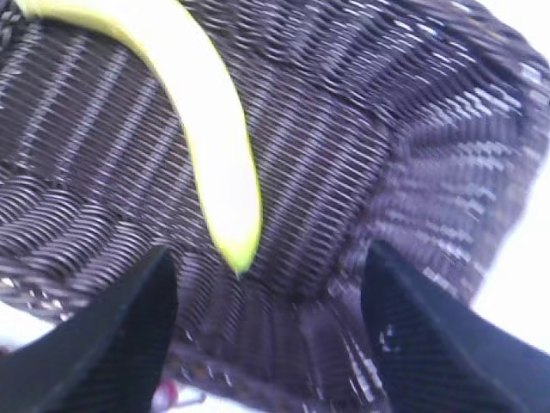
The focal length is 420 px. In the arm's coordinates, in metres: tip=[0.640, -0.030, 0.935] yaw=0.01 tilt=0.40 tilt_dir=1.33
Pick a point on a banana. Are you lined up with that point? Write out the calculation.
Banana: at (161, 32)
Spot straight below the gripper: (244, 220)
Offset right in the picture ~ -0.047 m
Offset up in the picture ~ 0.110 m
Picture right, in the arm's axes = (cos(yaw), sin(yaw)) = (cos(0.01), sin(0.01)) = (1.000, 0.010)
Picture up, in the arm's axes = (-sin(yaw), cos(yaw)) = (-0.010, 1.000)
Move = offset right * picture right + offset up * picture up = -0.047 * (1.000, 0.010) + 0.110 * (-0.010, 1.000) = (-0.048, 0.110) m
Goal = tip + move = (0.640, -0.030) + (-0.048, 0.110) = (0.592, 0.080) m
Distance to move = sqrt((-0.048)**2 + 0.110**2) = 0.120 m
Lined up (within 0.02 m)? 0.120 >= 0.02, so no
